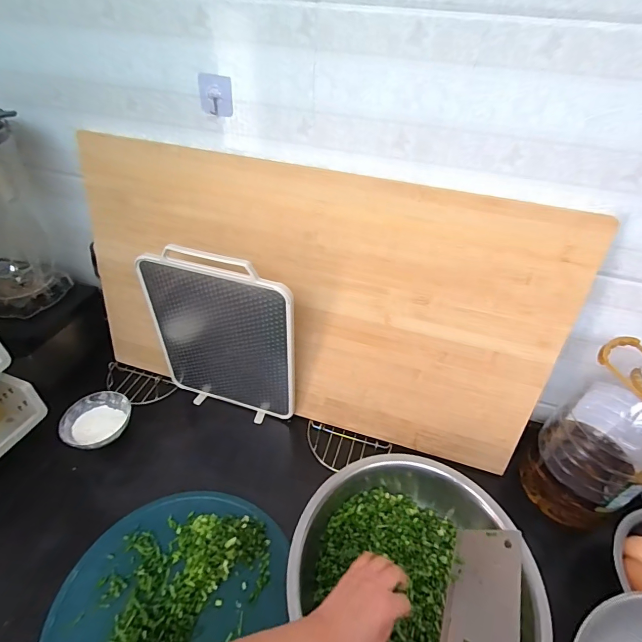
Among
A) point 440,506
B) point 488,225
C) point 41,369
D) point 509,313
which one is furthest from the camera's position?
point 41,369

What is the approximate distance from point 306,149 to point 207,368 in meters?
0.503

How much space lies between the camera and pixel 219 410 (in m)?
0.843

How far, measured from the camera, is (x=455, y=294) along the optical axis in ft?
1.958

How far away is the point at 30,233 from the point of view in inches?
30.67

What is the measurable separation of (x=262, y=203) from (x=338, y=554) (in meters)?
0.565

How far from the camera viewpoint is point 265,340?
68.8cm

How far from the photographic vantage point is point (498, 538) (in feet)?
1.568

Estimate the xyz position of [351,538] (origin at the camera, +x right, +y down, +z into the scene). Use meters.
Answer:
(0.049, 0.339, 0.617)

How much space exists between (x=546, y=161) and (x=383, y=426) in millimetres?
546

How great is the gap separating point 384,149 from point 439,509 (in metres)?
0.613

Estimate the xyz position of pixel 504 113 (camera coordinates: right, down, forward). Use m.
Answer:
(0.236, -0.266, 0.470)

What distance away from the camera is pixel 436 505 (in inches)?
27.50

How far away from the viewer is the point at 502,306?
1.930 feet

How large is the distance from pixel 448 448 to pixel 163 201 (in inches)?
28.11

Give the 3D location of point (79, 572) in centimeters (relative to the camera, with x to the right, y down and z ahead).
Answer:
(-36.5, 38.0, 61.1)

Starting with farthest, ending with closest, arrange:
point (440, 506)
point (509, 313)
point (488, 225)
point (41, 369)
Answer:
point (41, 369) > point (440, 506) > point (509, 313) > point (488, 225)

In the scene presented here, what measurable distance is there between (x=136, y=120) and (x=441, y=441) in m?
0.815

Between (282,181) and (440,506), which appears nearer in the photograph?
(282,181)

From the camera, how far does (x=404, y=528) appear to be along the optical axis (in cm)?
62.6

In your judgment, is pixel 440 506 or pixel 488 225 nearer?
pixel 488 225

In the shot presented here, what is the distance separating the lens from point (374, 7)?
441 mm

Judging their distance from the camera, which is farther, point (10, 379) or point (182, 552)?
point (10, 379)
